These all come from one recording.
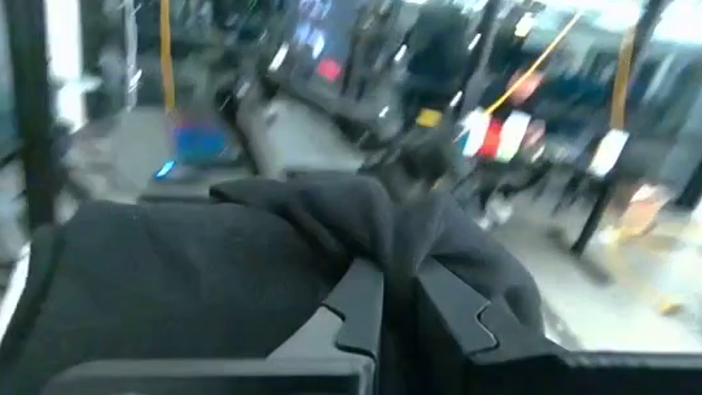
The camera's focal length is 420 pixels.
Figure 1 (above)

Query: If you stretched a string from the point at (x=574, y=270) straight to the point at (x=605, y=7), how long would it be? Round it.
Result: Approx. 2.1 m.
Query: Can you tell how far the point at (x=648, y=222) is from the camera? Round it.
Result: Approx. 3.9 m.
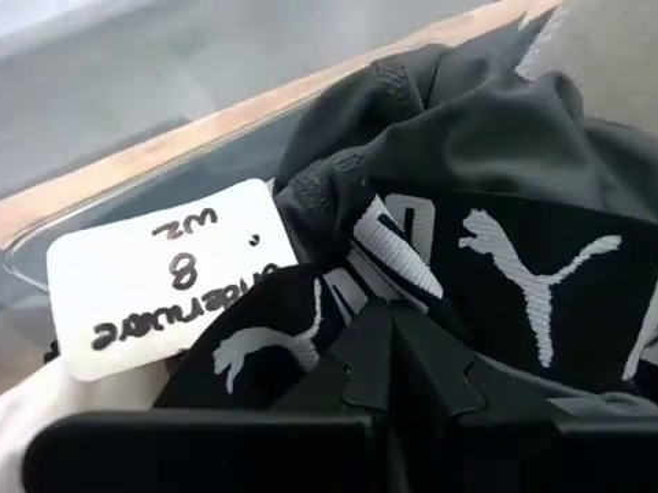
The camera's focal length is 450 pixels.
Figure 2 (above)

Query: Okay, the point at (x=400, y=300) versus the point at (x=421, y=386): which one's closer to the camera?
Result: The point at (x=421, y=386).
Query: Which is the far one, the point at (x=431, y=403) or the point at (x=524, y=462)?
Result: The point at (x=431, y=403).
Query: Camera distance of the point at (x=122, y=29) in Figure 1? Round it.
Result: Approx. 2.9 m.
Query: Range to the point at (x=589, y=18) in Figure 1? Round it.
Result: Approx. 3.4 m.
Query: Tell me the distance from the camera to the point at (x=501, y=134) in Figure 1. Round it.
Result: Approx. 2.4 m.
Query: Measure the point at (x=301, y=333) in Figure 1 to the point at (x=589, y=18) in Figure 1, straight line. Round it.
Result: Approx. 4.1 m.
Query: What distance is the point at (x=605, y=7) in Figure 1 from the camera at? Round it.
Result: Approx. 3.3 m.
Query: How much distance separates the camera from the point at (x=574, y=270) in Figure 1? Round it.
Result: Approx. 3.0 m.
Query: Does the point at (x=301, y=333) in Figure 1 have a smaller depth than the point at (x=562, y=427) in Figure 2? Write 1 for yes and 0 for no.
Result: 0
